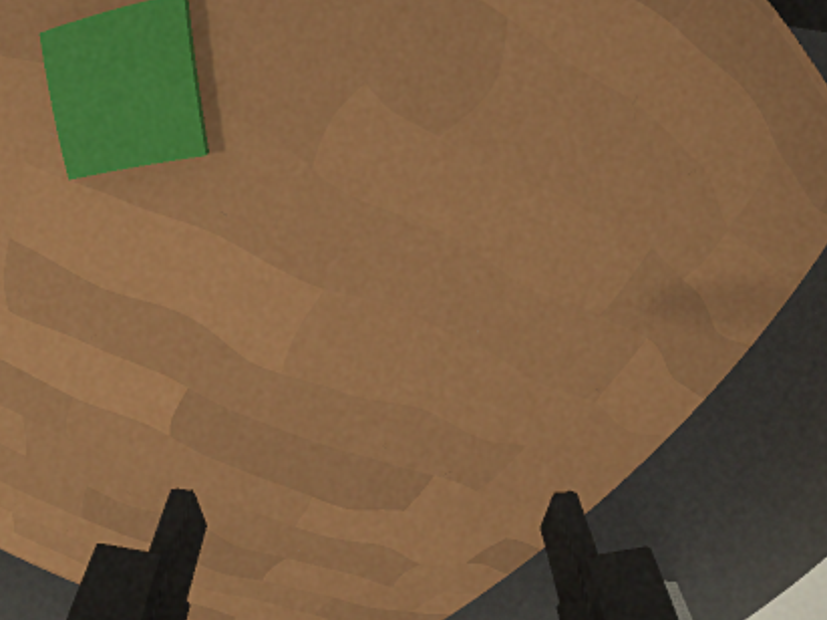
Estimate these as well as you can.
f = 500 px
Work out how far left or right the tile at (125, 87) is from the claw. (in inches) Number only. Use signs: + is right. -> -3.9
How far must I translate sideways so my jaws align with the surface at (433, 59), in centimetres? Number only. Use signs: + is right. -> +2.3
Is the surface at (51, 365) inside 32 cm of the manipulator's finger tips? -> yes
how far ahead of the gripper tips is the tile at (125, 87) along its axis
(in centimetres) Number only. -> 11.1
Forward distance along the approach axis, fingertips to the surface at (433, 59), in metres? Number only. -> 0.122
